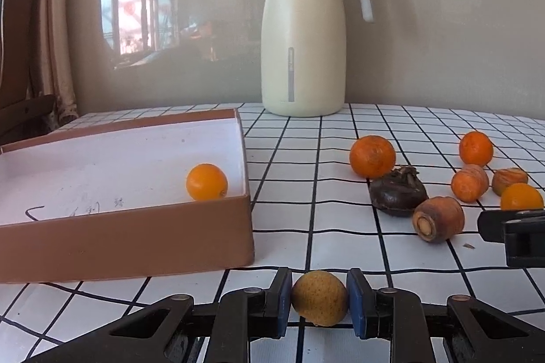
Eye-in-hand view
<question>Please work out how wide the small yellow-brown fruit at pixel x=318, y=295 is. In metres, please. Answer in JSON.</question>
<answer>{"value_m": 0.026}</answer>
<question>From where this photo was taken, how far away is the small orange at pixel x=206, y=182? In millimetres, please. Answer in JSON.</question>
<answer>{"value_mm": 238}</answer>
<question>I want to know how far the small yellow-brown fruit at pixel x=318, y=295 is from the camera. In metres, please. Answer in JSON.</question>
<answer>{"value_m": 0.132}</answer>
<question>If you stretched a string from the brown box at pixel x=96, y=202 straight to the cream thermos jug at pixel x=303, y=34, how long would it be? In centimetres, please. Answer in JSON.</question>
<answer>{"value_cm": 34.4}</answer>
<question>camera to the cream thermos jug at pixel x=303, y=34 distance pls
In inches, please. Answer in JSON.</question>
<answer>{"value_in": 16.7}</answer>
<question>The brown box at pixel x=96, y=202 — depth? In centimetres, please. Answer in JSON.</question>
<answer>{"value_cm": 24.7}</answer>
